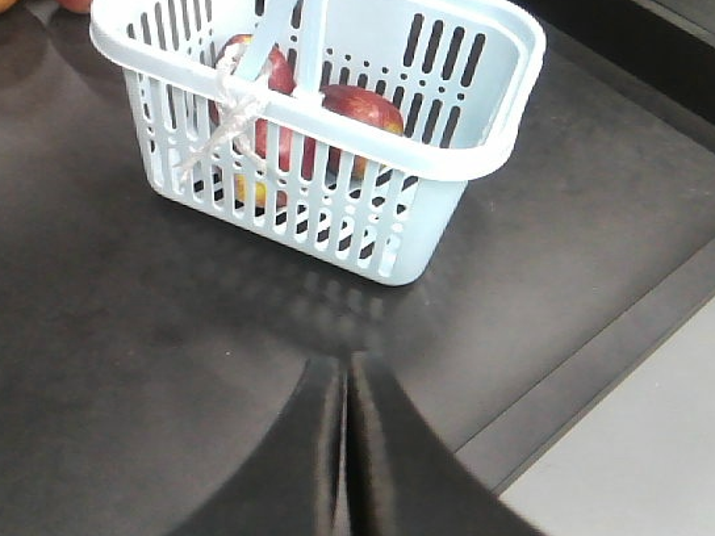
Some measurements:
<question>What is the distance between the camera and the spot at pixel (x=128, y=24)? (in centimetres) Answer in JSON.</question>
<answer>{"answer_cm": 40.6}</answer>
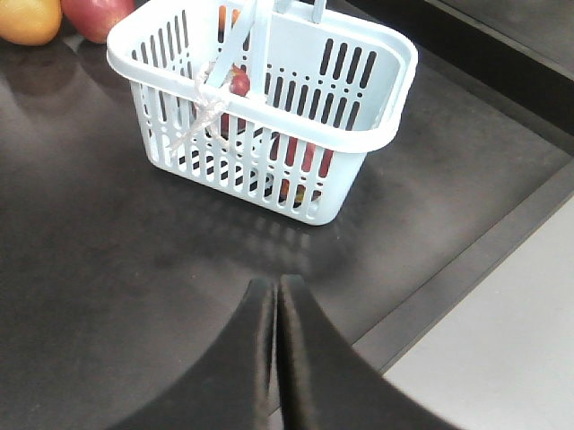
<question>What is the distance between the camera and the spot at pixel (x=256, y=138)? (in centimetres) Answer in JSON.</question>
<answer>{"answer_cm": 40.3}</answer>
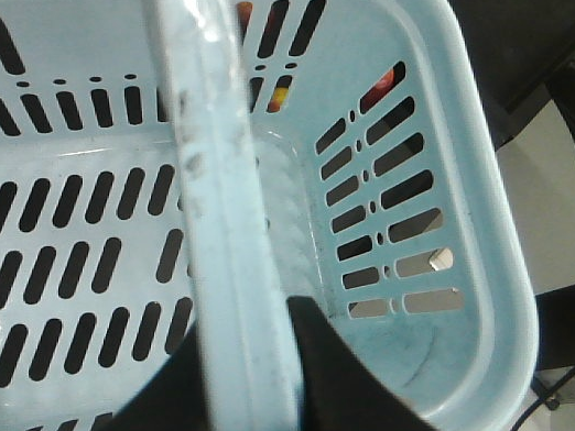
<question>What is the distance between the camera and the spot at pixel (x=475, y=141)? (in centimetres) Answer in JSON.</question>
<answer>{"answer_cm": 21.0}</answer>
